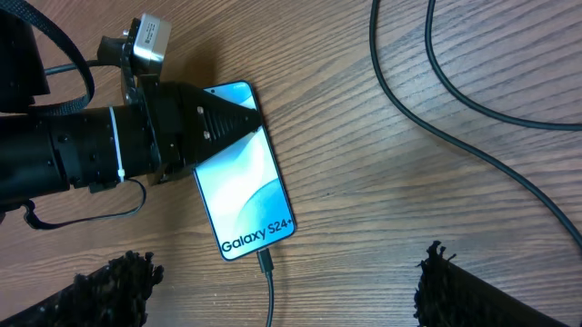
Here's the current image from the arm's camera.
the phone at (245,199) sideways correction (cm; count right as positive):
-4
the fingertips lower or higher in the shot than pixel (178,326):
higher
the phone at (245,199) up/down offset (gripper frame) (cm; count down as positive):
8
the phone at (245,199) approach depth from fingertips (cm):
17
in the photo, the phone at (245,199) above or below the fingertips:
above
